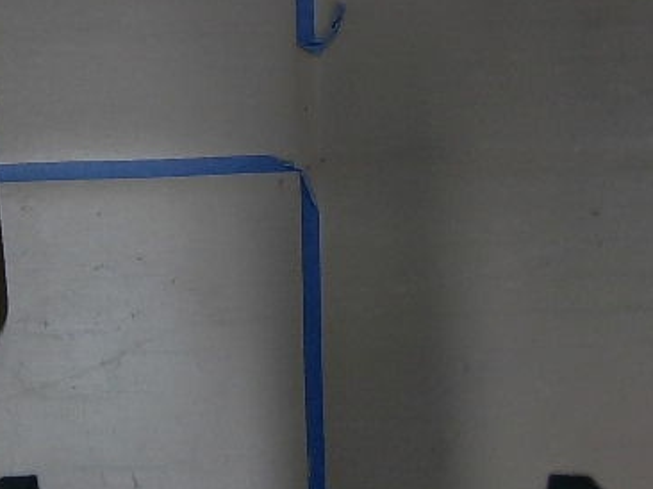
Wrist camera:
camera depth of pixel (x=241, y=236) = 462mm
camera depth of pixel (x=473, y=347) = 488mm
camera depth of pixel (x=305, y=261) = 468mm
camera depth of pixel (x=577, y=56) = 466mm
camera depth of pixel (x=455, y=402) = 492mm
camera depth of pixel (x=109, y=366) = 466mm
